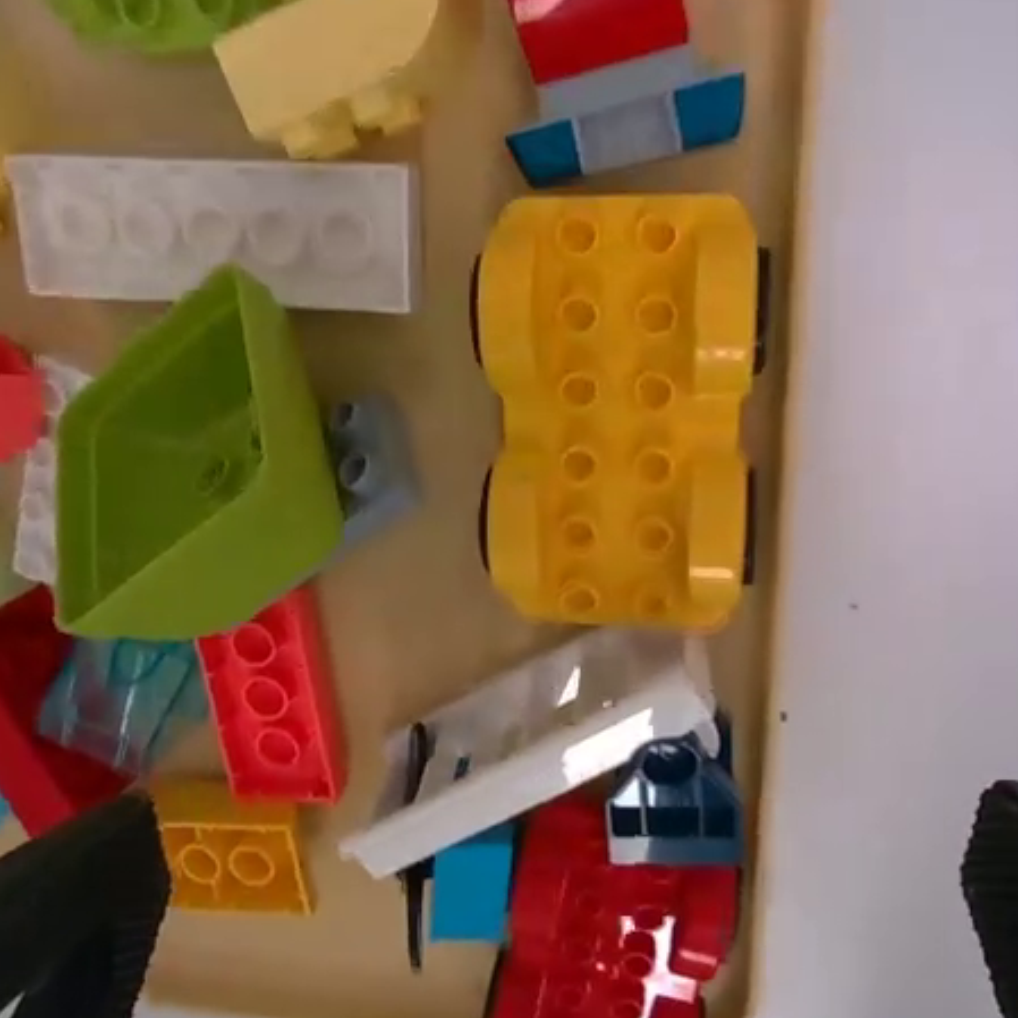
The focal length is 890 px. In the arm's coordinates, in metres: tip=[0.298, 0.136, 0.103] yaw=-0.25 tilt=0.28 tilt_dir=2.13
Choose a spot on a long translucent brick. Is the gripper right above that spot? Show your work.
Long translucent brick: at (211, 232)
Spot straight below the gripper: (664, 547)
Gap right in the picture: about -0.105 m
Gap up in the picture: about 0.068 m
Picture right, in the arm's axes = (cos(yaw), sin(yaw)) = (cos(-0.25), sin(-0.25)) = (0.969, -0.247)
Picture up, in the arm's axes = (-sin(yaw), cos(yaw)) = (0.247, 0.969)
Move = gap right * picture right + gap up * picture up = -0.105 * (0.969, -0.247) + 0.068 * (0.247, 0.969) = (-0.085, 0.092) m
New position = tip + move = (0.298, 0.136) + (-0.085, 0.092) = (0.213, 0.228) m
Length of the move = sqrt((-0.085)^2 + 0.092^2) = 0.125 m
Lined up (within 0.02 m)? 0.125 >= 0.02, so no
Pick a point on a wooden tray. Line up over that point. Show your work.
Wooden tray: at (454, 577)
Spot straight below the gripper: (664, 547)
Gap right in the picture: about -0.057 m
Gap up in the picture: about -0.019 m
Picture right, in the arm's axes = (cos(yaw), sin(yaw)) = (cos(-0.25), sin(-0.25)) = (0.969, -0.247)
Picture up, in the arm's axes = (-sin(yaw), cos(yaw)) = (0.247, 0.969)
Move = gap right * picture right + gap up * picture up = -0.057 * (0.969, -0.247) + (-0.019) * (0.247, 0.969) = (-0.060, -0.004) m
New position = tip + move = (0.298, 0.136) + (-0.060, -0.004) = (0.238, 0.132) m
Length of the move = sqrt((-0.060)^2 + (-0.004)^2) = 0.060 m
Lined up to begin with (within 0.02 m)? 0.060 >= 0.02, so no
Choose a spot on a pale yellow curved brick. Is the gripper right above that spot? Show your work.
Pale yellow curved brick: at (334, 60)
Spot straight below the gripper: (664, 547)
Gap right in the picture: about -0.064 m
Gap up in the picture: about 0.098 m
Picture right, in the arm's axes = (cos(yaw), sin(yaw)) = (cos(-0.25), sin(-0.25)) = (0.969, -0.247)
Picture up, in the arm's axes = (-sin(yaw), cos(yaw)) = (0.247, 0.969)
Move = gap right * picture right + gap up * picture up = -0.064 * (0.969, -0.247) + 0.098 * (0.247, 0.969) = (-0.038, 0.111) m
New position = tip + move = (0.298, 0.136) + (-0.038, 0.111) = (0.260, 0.247) m
Length of the move = sqrt((-0.038)^2 + 0.111^2) = 0.117 m
Lined up (within 0.02 m)? 0.117 >= 0.02, so no
